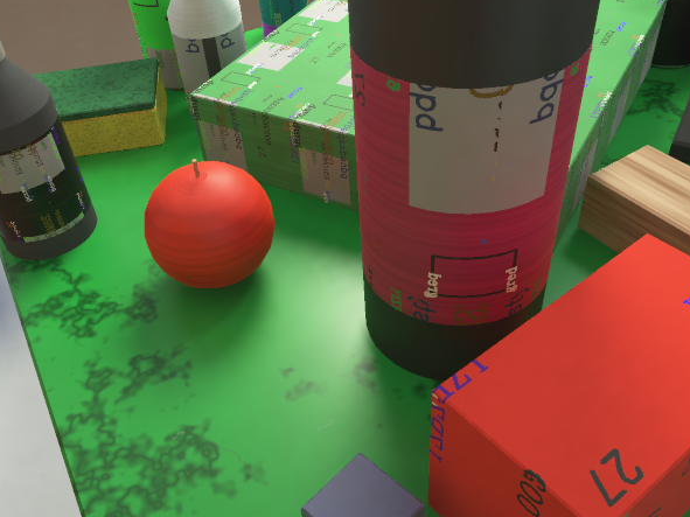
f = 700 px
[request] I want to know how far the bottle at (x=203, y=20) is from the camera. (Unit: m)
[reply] The depth is 0.472 metres.
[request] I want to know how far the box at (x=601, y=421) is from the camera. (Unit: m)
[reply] Roughly 0.226 metres from the viewpoint.
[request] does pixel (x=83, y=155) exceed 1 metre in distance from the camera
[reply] nope
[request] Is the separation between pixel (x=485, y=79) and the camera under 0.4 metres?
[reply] yep
